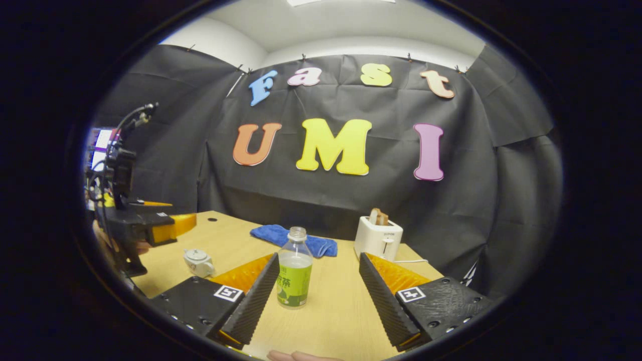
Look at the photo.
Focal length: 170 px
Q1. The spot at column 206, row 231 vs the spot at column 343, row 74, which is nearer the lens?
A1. the spot at column 206, row 231

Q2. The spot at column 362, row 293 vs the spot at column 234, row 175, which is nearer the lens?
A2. the spot at column 362, row 293

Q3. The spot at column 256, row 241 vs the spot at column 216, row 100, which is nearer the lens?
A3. the spot at column 256, row 241

